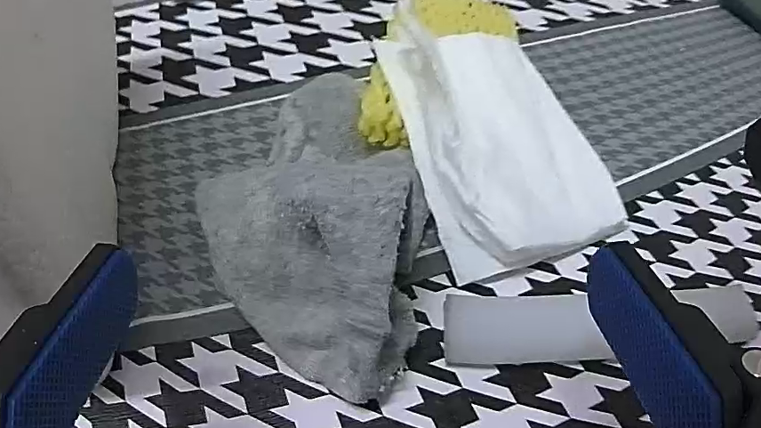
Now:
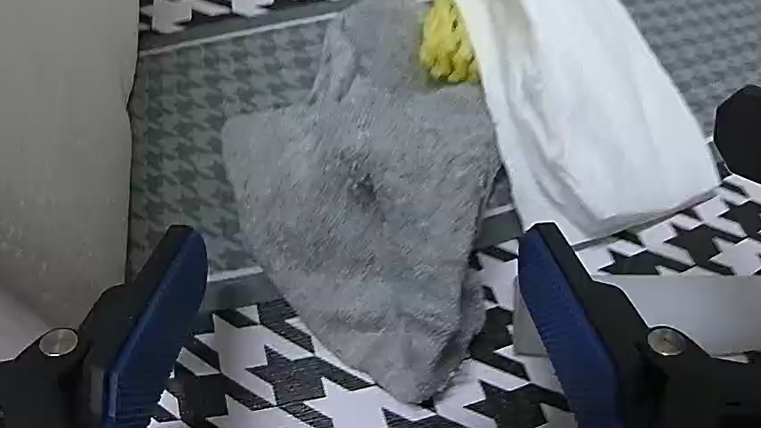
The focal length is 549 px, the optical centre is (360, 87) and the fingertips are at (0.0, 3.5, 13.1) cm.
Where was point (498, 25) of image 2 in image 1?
[422, 95]
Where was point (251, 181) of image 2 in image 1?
[220, 230]
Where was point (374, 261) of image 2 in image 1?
[323, 290]
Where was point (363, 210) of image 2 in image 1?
[311, 248]
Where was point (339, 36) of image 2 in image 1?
[290, 113]
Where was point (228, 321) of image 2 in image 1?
[205, 347]
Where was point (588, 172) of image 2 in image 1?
[501, 213]
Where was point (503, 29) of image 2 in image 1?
[426, 99]
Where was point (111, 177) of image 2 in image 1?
[103, 231]
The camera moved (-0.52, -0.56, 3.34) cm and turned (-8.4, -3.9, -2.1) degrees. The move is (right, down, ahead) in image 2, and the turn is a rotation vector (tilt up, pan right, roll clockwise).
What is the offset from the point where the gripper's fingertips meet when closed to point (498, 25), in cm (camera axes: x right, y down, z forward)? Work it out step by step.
Same point in image 1: (422, 95)
Lens distortion: too large to triangulate
Depth ≈ 16.7 cm
Right of the camera = (x - centre x) × depth / focal length = (498 - 360) × 16.7 / 549 = 4.2 cm
Down from the camera = (y - centre y) × depth / focal length = (25 - 87) × 16.7 / 549 = -1.9 cm
Offset = (right, down, depth) - fingertips = (4.2, -1.9, 16.7) - (0.0, 3.5, 13.1) = (4.2, -5.4, 3.6) cm
Between the fingers? no
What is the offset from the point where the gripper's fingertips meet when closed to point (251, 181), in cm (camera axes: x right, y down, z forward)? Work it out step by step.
Same point in image 1: (220, 230)
Lens distortion: too large to triangulate
Depth ≈ 13.4 cm
Right of the camera = (x - centre x) × depth / focal length = (251 - 360) × 13.4 / 549 = -2.7 cm
Down from the camera = (y - centre y) × depth / focal length = (181 - 87) × 13.4 / 549 = 2.3 cm
Offset = (right, down, depth) - fingertips = (-2.7, 2.3, 13.4) - (0.0, 3.5, 13.1) = (-2.7, -1.2, 0.3) cm
Between the fingers? maybe
